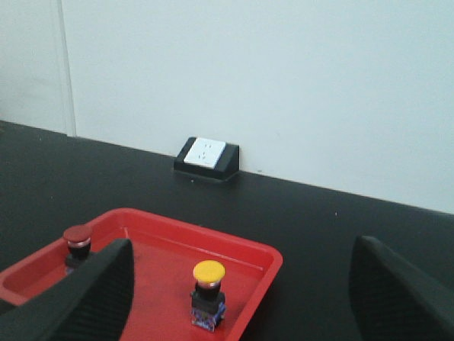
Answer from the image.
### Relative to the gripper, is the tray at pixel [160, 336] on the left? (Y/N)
Y

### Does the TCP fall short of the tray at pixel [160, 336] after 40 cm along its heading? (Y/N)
N

